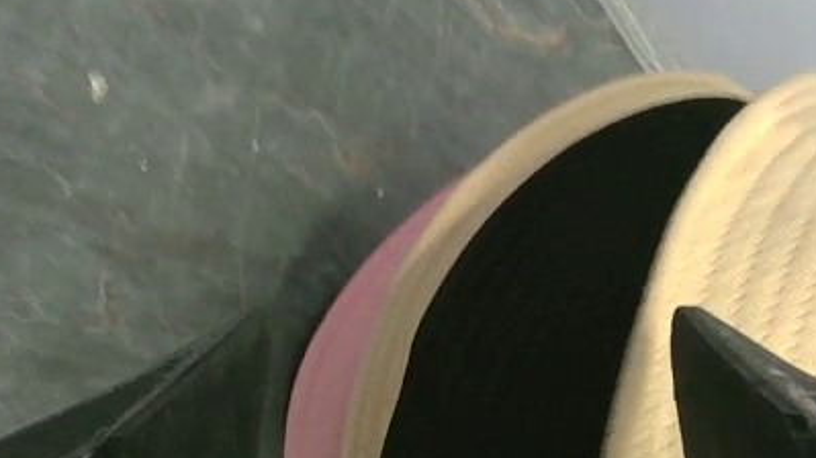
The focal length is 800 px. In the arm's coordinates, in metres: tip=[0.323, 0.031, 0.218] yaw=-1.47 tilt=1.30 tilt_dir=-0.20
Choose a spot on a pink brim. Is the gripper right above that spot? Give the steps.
Pink brim: pixel (326, 379)
Spot straight below the gripper: (60, 388)
Gap right in the picture: about 0.054 m
Gap up in the picture: about 0.002 m
Picture right, in the arm's axes = (cos(yaw), sin(yaw)) = (cos(-1.47), sin(-1.47)) = (0.101, -0.995)
Picture up, in the arm's axes = (-sin(yaw), cos(yaw)) = (0.995, 0.101)
Move = gap right * picture right + gap up * picture up = 0.054 * (0.101, -0.995) + 0.002 * (0.995, 0.101) = (0.007, -0.054) m
Goal = tip + move = (0.323, 0.031) + (0.007, -0.054) = (0.330, -0.023) m
Length of the move = sqrt(0.007^2 + (-0.054)^2) = 0.054 m
Lined up (within 0.02 m)? 0.054 >= 0.02, so no
